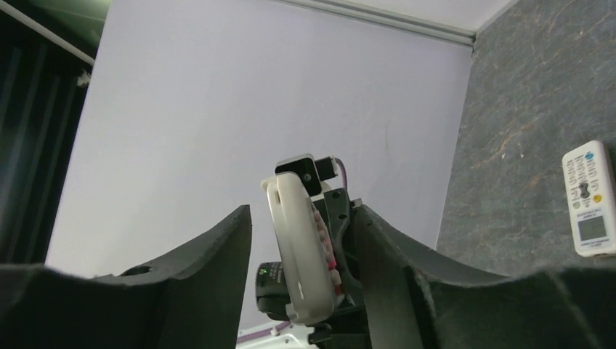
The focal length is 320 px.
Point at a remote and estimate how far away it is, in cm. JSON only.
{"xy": [587, 163], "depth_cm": 36.3}
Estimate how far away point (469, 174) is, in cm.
65.4
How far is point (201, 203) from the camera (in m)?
0.793
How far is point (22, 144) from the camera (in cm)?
175.0
